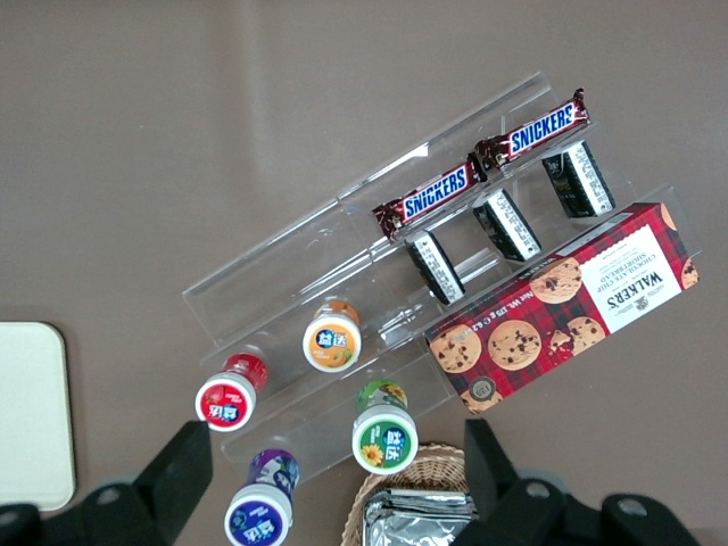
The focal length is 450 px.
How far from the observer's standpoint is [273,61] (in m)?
0.556

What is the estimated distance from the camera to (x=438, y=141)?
1.857ft

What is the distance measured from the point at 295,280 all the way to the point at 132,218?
217 millimetres

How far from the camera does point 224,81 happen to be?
0.558 meters

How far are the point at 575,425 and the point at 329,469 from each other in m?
0.337

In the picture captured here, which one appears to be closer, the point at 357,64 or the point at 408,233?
the point at 408,233

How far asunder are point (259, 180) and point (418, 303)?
0.256m

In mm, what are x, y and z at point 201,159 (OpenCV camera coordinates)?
(-212, -138, 567)

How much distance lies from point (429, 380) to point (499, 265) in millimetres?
184

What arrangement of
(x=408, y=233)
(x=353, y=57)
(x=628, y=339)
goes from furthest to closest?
1. (x=628, y=339)
2. (x=353, y=57)
3. (x=408, y=233)

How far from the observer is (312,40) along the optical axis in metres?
0.553

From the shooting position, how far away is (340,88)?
0.560 meters

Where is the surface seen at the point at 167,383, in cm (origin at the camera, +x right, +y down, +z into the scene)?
(-27.0, 15.2, 60.2)

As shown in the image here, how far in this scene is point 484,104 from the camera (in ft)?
1.844

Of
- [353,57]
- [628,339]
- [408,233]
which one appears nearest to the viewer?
[408,233]

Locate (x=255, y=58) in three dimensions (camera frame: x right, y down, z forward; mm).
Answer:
(-141, -258, 555)

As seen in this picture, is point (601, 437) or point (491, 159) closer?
point (491, 159)

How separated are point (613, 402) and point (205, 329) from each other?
55.6 cm

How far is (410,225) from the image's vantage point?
0.457m

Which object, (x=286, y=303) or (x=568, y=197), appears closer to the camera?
(x=568, y=197)

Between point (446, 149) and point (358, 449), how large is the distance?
37.0 centimetres

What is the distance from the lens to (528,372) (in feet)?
1.420

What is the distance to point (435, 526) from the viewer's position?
0.546 meters
